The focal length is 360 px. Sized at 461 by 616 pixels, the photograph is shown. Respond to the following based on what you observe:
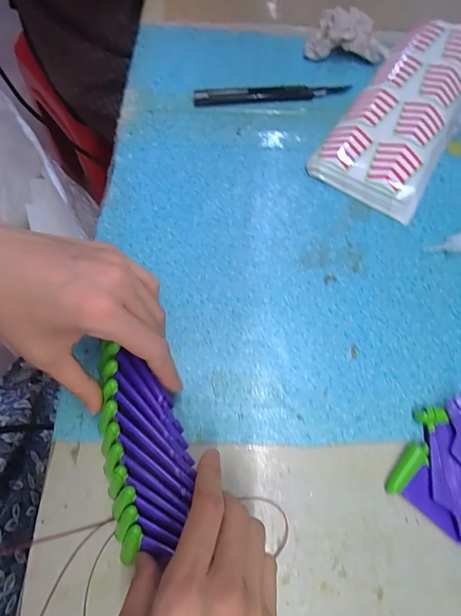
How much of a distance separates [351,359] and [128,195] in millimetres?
249

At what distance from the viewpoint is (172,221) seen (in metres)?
0.334

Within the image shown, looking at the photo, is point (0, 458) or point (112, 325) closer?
point (112, 325)

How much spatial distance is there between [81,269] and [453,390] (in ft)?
0.934

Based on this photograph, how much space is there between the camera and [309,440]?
0.265 m

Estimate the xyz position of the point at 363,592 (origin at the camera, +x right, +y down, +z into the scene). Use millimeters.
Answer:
(90, 191, 230)

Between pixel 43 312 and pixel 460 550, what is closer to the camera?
pixel 43 312

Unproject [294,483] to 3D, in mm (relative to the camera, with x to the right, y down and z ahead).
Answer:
(47, 129, 256)

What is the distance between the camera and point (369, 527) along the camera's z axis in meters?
0.246

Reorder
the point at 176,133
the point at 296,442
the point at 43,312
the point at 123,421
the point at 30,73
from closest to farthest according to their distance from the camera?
the point at 43,312
the point at 123,421
the point at 296,442
the point at 176,133
the point at 30,73

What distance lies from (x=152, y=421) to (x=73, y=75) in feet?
1.780

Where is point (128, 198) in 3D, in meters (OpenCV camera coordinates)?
(-0.094, -0.101, 0.342)

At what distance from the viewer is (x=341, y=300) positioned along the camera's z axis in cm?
30.7

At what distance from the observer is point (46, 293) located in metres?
0.195

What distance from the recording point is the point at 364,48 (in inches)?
15.28

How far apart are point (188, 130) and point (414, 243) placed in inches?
9.63

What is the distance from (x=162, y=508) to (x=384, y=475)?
0.160 m

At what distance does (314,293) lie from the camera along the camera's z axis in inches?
12.16

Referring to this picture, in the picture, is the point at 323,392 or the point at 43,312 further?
the point at 323,392

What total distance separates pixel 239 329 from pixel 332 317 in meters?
0.079

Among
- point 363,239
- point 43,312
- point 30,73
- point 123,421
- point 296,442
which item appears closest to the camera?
point 43,312

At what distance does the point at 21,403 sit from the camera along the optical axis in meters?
0.352

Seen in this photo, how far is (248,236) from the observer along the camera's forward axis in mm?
328
